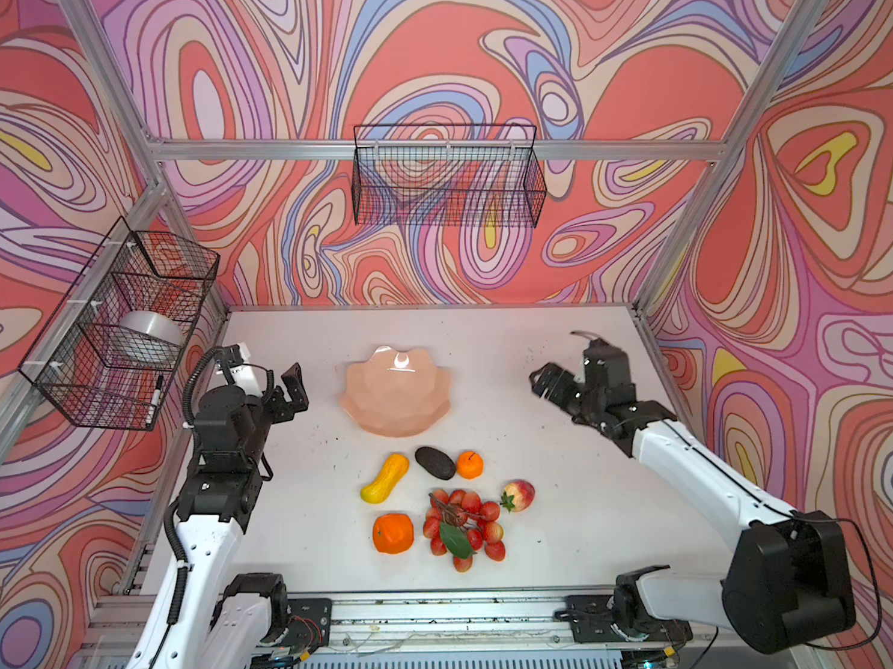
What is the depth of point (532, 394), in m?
0.81
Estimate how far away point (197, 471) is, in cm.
56.6
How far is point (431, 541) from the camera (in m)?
0.81
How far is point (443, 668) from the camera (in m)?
0.71
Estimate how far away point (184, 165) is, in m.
0.96
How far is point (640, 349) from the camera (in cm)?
115.9
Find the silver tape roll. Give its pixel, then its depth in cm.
(155, 322), 76.2 cm
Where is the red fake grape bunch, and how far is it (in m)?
(460, 523), 0.822 m
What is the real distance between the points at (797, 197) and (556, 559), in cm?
77.9
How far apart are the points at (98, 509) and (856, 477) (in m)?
1.24
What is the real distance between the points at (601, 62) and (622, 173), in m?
0.25
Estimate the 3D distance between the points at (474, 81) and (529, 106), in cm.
12.6
